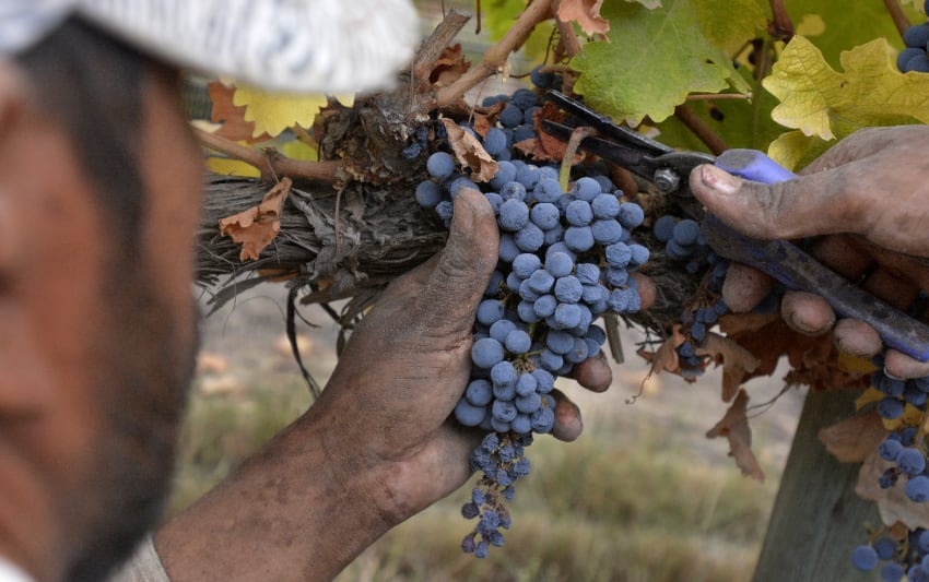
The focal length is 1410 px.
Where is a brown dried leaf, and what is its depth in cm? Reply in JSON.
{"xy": [739, 437], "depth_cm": 73.3}
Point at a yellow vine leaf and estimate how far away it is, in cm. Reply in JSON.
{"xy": [280, 109], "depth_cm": 64.4}
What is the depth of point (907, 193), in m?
0.55
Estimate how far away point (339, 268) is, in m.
0.67
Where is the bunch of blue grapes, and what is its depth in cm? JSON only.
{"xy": [533, 303], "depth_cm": 60.2}
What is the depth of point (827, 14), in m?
0.72
